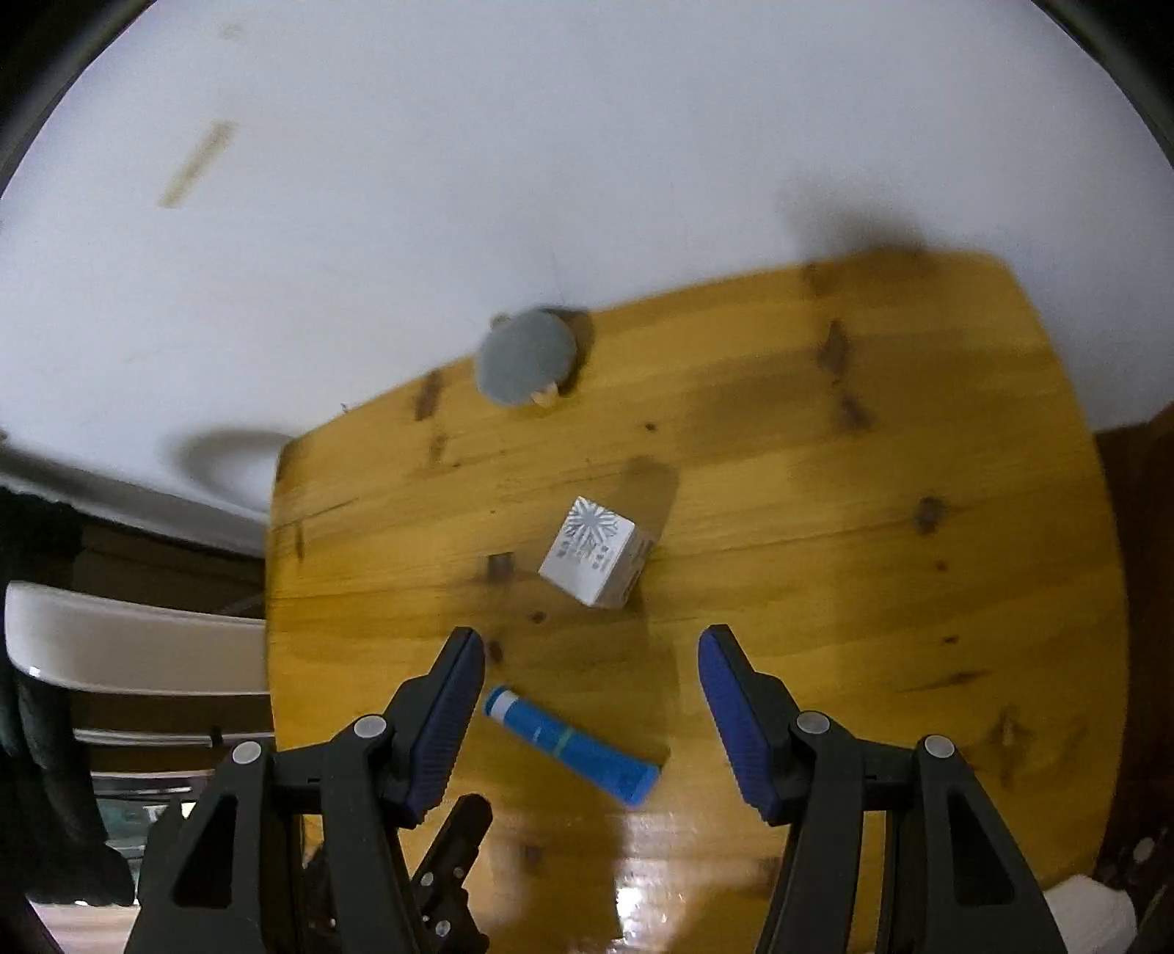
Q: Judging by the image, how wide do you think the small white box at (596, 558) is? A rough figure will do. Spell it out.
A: Five centimetres
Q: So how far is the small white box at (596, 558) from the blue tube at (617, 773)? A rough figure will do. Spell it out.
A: Eleven centimetres
